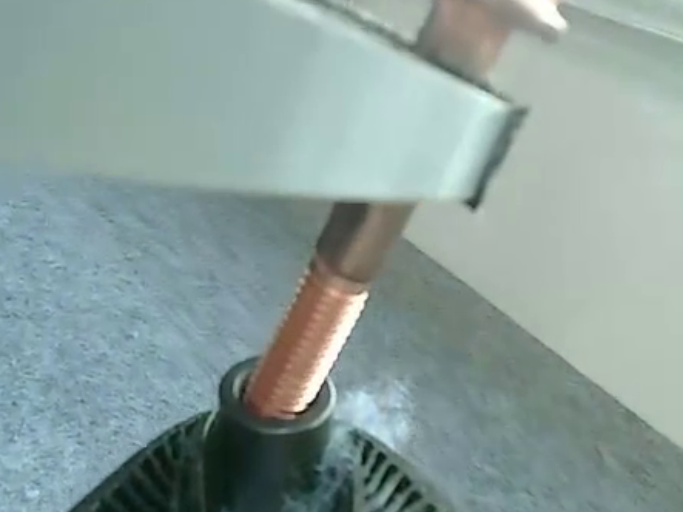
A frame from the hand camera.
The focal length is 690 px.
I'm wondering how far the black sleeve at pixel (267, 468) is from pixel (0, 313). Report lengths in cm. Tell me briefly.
Taking depth into account, pixel (0, 313) and the black sleeve at pixel (267, 468) are 33.8 centimeters apart.
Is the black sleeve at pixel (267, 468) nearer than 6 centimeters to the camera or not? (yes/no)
No.
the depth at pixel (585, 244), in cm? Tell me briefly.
Relative to the camera, pixel (585, 244) sits at a depth of 53.7 centimeters.
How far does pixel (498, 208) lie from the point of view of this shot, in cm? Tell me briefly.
Looking through the camera, pixel (498, 208) is about 59.9 centimeters away.
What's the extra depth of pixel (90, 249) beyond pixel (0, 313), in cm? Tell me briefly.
The depth gap between pixel (0, 313) and the farther pixel (90, 249) is 9.9 centimeters.
